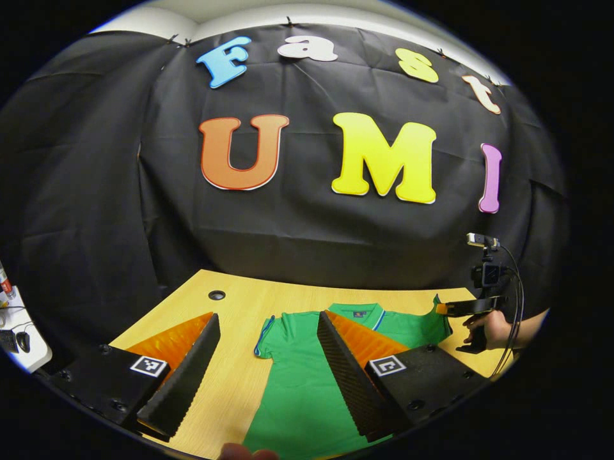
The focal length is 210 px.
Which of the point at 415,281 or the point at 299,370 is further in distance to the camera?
the point at 415,281

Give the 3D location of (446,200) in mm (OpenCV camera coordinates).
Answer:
(464, -109, 548)

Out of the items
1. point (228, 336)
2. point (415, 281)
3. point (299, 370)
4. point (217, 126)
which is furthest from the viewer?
point (415, 281)

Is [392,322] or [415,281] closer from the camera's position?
[392,322]

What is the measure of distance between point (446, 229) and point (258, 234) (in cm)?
62.9

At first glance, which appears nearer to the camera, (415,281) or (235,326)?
(235,326)

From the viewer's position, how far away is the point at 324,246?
63.2cm

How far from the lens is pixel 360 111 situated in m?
0.53

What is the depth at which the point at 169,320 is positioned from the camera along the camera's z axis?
0.37 metres

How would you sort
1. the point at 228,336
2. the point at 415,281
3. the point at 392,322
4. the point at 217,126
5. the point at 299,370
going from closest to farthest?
the point at 299,370
the point at 228,336
the point at 392,322
the point at 217,126
the point at 415,281

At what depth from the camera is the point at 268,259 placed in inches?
25.77

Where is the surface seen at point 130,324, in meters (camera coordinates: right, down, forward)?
(-0.680, 0.435, 0.494)

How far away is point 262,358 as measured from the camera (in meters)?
0.33

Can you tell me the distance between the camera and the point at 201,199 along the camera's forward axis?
2.005 ft

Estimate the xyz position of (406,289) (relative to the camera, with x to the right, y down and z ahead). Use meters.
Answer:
(0.376, 0.240, 0.664)

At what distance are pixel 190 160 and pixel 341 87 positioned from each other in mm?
590

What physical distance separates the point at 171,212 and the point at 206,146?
294 millimetres

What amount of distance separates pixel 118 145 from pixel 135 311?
724 millimetres

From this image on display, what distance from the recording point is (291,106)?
551mm

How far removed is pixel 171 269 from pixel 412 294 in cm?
92.5

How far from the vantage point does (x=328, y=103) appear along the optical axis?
53.7 cm

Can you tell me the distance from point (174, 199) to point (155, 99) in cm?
49.1

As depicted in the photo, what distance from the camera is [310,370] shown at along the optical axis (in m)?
0.31
